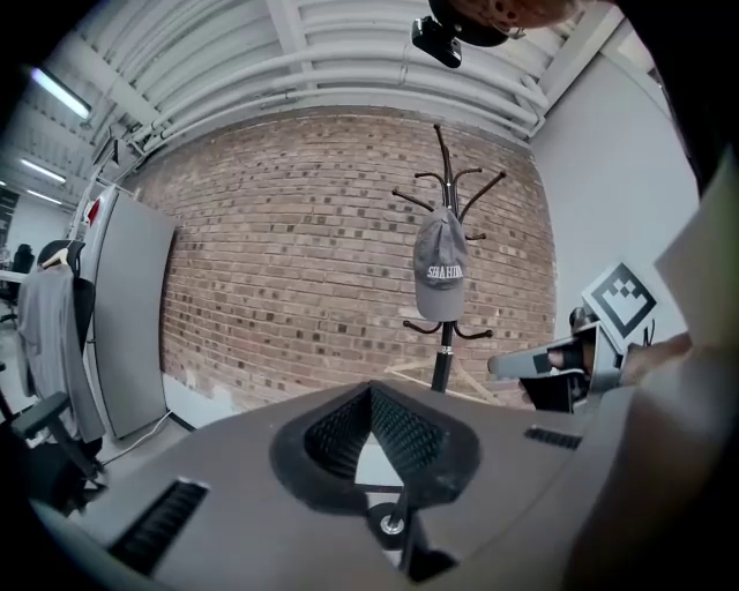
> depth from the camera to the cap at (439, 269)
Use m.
The cap at (439, 269) sits about 0.390 m away.
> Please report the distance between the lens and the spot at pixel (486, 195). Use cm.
Close to 89.7 cm.
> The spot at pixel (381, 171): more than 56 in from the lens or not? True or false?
false
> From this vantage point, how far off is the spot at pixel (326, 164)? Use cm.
91.0 cm.
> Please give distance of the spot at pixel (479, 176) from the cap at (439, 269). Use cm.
About 105.7 cm apart.
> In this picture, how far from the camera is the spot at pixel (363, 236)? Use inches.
Depth: 34.5 in.
